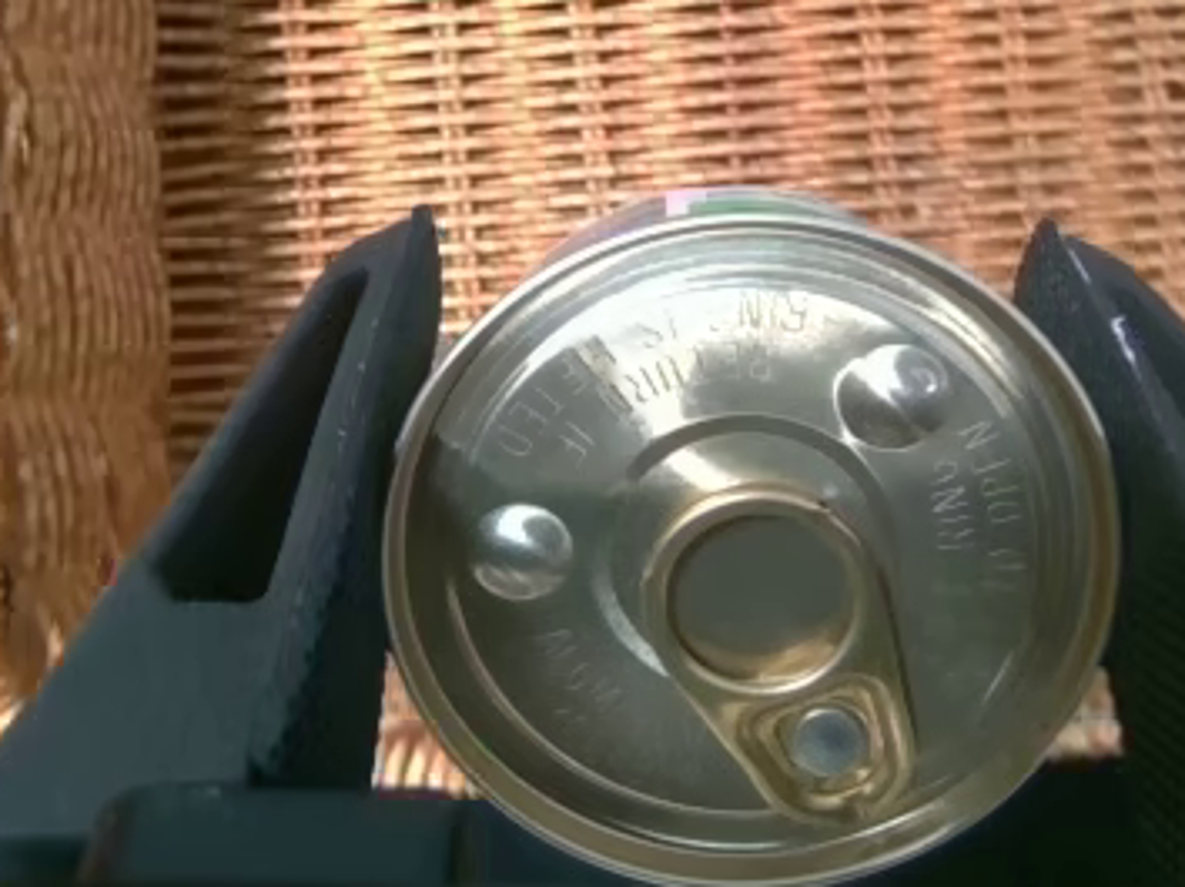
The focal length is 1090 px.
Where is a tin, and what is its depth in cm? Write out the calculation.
Location: (754, 553)
Endpoints: (425, 389), (1072, 712)
Span in pixels = sqrt((1072 - 425)^2 + (712 - 389)^2) = 723 px
Real span ≈ 6.6 cm
Distance from the camera = focal length * real span / span in pixels = 1090 * 6.6 / 723 = 10.0 cm
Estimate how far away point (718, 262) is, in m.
0.098
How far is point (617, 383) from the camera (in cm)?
9.8
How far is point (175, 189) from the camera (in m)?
0.219
